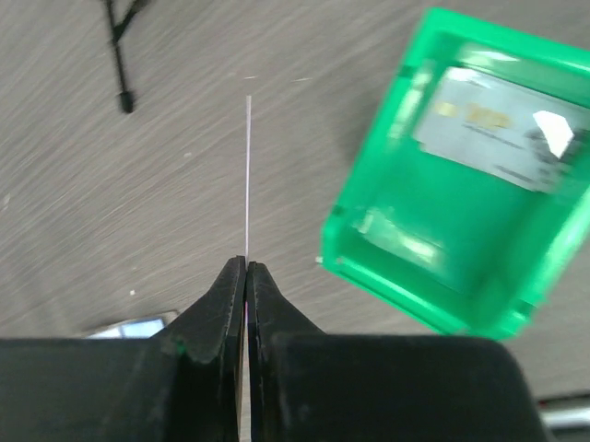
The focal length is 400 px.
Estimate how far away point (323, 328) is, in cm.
35.1
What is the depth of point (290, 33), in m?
0.327
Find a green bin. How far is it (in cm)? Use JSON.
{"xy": [469, 209], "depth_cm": 28.4}
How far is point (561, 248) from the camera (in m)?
0.202
